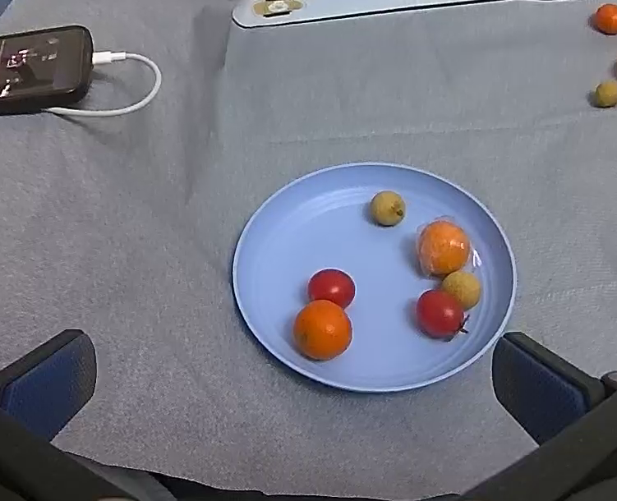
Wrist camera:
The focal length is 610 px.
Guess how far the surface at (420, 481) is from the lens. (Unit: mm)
It's roughly 354 mm from the lens.
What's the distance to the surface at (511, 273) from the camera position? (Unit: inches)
Estimated at 16 in.
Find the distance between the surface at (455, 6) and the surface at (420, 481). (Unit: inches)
I get 21 in.
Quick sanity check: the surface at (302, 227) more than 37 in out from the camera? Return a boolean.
false
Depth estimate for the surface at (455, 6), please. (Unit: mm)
671 mm.
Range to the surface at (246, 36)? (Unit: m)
It's roughly 0.66 m from the lens.
